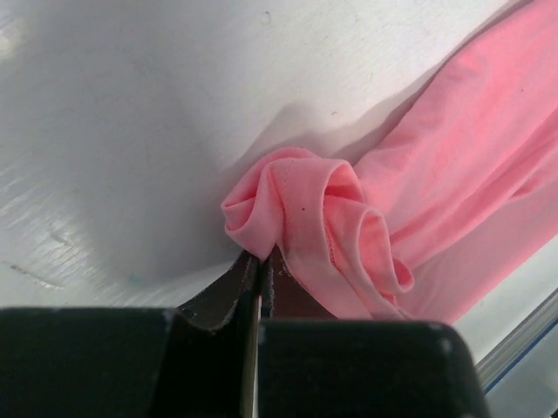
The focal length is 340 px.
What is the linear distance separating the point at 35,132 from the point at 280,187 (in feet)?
0.26

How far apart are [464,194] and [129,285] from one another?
18.0 centimetres

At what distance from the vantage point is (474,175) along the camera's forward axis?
7.57 inches

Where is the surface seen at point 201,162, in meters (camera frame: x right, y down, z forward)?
(-0.027, -0.018, 0.123)

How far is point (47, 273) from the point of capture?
11.5 centimetres

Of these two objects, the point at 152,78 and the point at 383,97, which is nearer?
the point at 152,78

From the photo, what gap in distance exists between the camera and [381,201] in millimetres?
160

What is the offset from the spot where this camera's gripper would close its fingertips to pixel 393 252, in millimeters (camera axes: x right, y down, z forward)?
(70, 5, 38)

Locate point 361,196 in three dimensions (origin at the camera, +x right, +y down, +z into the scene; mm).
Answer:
(35, -6, 142)

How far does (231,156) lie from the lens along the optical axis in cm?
12.8

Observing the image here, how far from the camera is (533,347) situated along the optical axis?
43.9 cm

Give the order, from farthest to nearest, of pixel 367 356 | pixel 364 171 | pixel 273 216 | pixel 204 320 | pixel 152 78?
pixel 364 171
pixel 273 216
pixel 152 78
pixel 204 320
pixel 367 356

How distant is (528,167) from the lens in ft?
0.68

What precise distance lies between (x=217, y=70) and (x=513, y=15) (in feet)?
0.49

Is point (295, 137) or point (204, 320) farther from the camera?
point (295, 137)

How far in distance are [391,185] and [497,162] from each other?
84mm

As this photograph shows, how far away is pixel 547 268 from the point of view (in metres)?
0.34

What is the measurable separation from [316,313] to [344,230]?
66 millimetres

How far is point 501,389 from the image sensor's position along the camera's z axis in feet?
1.50

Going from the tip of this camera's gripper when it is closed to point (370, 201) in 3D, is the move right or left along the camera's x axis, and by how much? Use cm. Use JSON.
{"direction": "right", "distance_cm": 4.9}

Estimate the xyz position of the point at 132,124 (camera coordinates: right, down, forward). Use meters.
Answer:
(-0.046, -0.027, 0.107)

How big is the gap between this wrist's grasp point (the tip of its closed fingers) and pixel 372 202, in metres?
0.06

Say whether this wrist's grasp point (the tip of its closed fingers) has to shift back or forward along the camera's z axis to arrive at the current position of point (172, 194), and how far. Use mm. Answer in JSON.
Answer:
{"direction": "back", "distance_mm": 26}

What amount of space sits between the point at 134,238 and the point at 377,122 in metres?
0.11

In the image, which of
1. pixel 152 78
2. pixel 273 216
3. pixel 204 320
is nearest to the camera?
pixel 204 320

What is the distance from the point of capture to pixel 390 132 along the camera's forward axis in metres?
0.16
